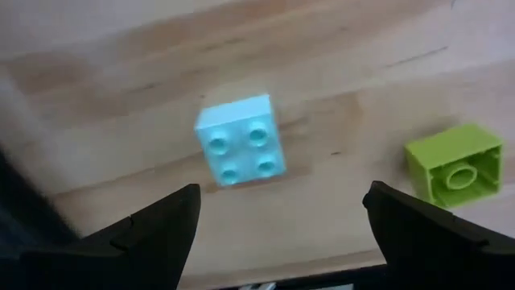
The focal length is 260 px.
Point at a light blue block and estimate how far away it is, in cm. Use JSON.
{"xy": [242, 142], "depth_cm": 10.8}
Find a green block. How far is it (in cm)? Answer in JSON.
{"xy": [452, 163], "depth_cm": 11.9}
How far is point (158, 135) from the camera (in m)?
0.132
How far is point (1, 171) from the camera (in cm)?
13.3
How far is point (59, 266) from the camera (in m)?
0.042
